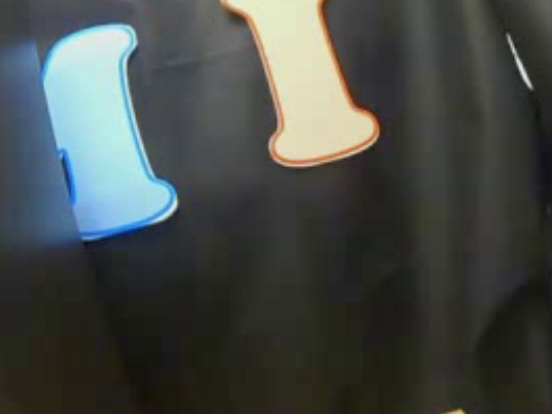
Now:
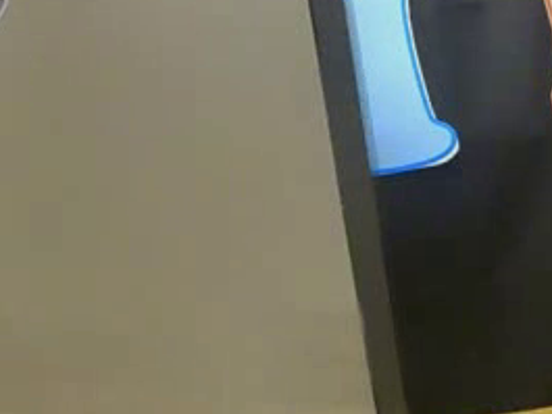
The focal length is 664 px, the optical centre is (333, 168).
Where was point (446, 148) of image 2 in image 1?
[165, 206]
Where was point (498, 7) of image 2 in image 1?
[216, 64]
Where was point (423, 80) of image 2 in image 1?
[141, 142]
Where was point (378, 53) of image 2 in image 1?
[93, 119]
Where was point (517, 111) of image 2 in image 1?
[238, 164]
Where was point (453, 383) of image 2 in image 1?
out of view
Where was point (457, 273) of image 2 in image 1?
[194, 323]
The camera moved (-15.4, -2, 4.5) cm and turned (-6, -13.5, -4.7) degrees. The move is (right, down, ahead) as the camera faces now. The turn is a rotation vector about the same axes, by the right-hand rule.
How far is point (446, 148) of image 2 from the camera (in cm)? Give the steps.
In image 1: (165, 206)
Lens distortion: too large to triangulate
Depth by eye ≈ 81.3 cm
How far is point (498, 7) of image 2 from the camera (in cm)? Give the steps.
In image 1: (216, 64)
Lens distortion: too large to triangulate
Depth by eye ≈ 83.4 cm
